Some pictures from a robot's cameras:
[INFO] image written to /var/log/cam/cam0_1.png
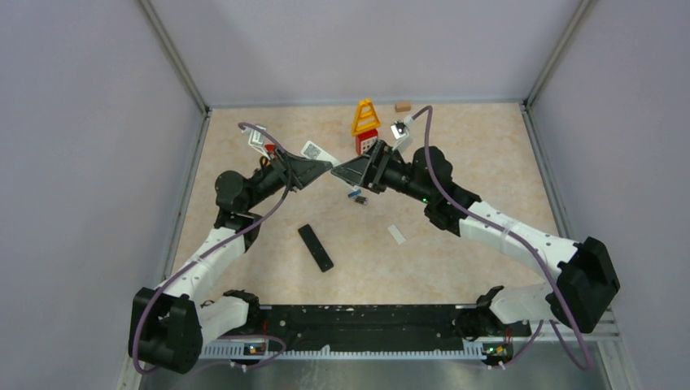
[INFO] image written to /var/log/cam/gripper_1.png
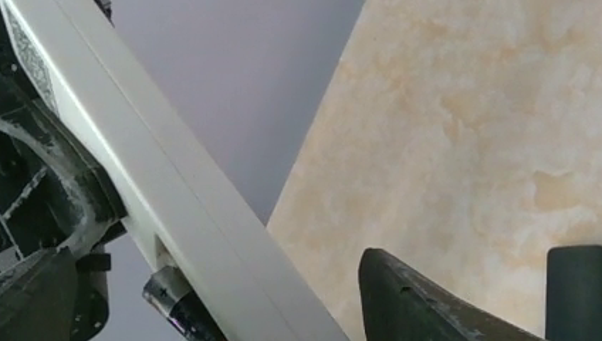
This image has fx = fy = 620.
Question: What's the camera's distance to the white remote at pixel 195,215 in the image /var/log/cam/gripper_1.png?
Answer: The camera is separated from the white remote at pixel 195,215 in the image /var/log/cam/gripper_1.png by 128 mm.

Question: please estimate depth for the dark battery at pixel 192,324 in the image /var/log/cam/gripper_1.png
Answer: Relative to the camera, the dark battery at pixel 192,324 in the image /var/log/cam/gripper_1.png sits at a depth of 134 mm.

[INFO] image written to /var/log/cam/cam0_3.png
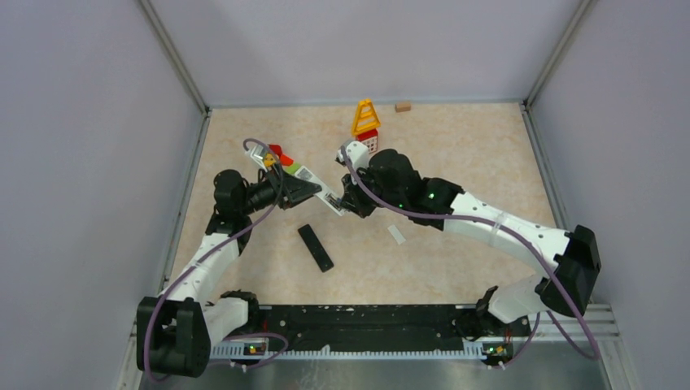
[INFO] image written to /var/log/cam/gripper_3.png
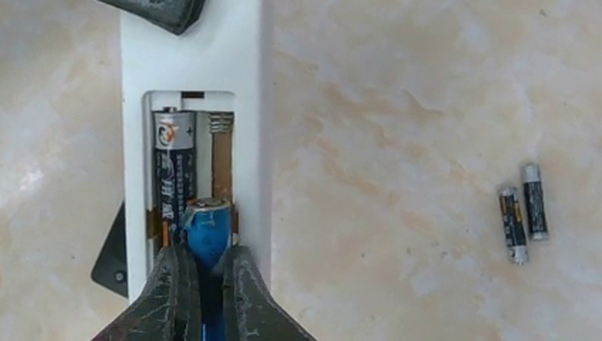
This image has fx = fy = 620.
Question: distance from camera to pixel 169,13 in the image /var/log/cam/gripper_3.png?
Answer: The camera's distance to pixel 169,13 in the image /var/log/cam/gripper_3.png comes out to 133 mm.

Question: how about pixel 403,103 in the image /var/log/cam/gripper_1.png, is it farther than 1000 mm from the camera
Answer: no

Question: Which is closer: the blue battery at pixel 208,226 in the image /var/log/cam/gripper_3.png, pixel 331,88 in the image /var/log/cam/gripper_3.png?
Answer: The blue battery at pixel 208,226 in the image /var/log/cam/gripper_3.png and pixel 331,88 in the image /var/log/cam/gripper_3.png differ in depth, and the closer of them is the blue battery at pixel 208,226 in the image /var/log/cam/gripper_3.png.

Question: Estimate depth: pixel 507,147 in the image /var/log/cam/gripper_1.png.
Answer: Seen from the camera, pixel 507,147 in the image /var/log/cam/gripper_1.png lies at a depth of 474 mm.

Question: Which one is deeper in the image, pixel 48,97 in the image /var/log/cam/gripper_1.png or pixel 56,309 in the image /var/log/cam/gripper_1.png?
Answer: From the camera's viewpoint, the farther of pixel 56,309 in the image /var/log/cam/gripper_1.png and pixel 48,97 in the image /var/log/cam/gripper_1.png is pixel 48,97 in the image /var/log/cam/gripper_1.png.

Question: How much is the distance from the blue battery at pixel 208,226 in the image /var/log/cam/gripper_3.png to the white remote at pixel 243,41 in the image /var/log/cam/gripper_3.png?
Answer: The Euclidean distance from the blue battery at pixel 208,226 in the image /var/log/cam/gripper_3.png to the white remote at pixel 243,41 in the image /var/log/cam/gripper_3.png measures 43 mm.

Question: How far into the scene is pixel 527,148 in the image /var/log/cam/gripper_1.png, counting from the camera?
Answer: The estimated depth of pixel 527,148 in the image /var/log/cam/gripper_1.png from the camera is 460 mm.

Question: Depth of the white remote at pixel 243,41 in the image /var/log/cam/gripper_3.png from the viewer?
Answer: The scene depth at the white remote at pixel 243,41 in the image /var/log/cam/gripper_3.png is 142 mm.

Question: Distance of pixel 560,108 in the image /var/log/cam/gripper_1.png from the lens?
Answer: Looking through the camera, pixel 560,108 in the image /var/log/cam/gripper_1.png is about 445 mm away.

